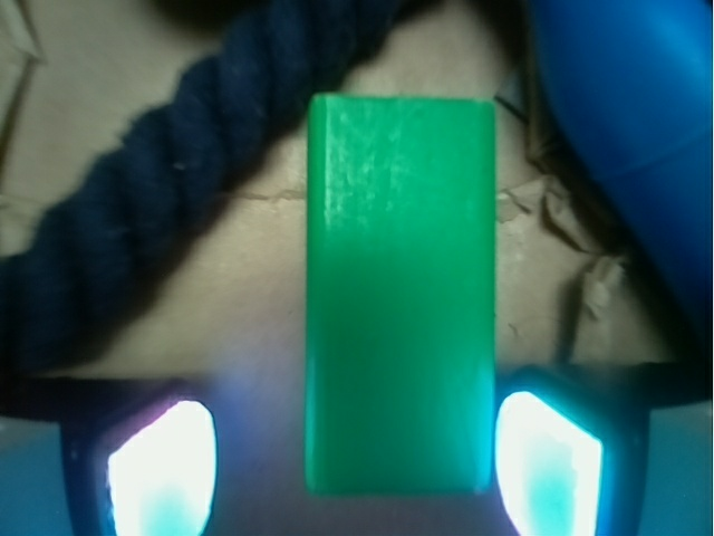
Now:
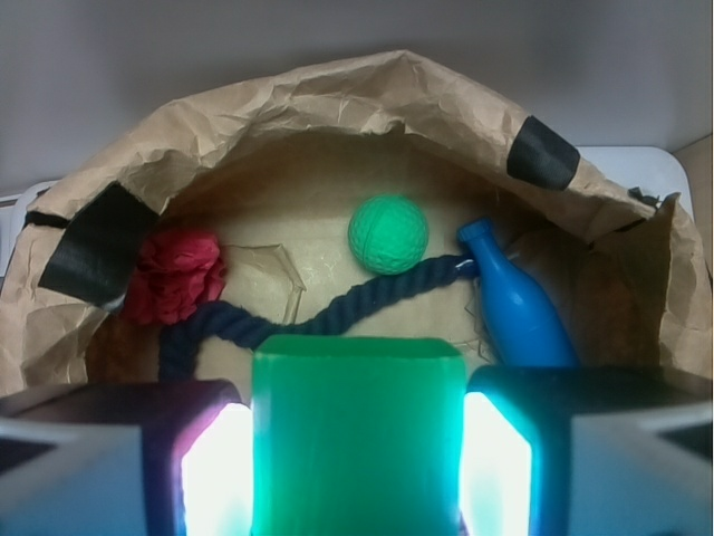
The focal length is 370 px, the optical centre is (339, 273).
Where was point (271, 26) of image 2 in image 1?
out of view
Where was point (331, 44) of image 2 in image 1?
out of view
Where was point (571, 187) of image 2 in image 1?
out of view
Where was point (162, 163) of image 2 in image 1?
out of view
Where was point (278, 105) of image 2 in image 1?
out of view
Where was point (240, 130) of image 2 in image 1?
out of view
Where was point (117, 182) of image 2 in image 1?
out of view
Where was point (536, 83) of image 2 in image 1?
out of view
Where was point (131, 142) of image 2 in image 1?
out of view
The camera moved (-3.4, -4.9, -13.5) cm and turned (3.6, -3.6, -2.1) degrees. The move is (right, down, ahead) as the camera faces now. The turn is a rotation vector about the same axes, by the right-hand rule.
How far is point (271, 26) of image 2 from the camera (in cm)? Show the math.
Match in image 1: out of view, so can't triangulate
Estimated depth ≈ 11.1 cm
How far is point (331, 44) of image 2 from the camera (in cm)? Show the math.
Match in image 1: out of view, so can't triangulate
Estimated depth ≈ 11.9 cm
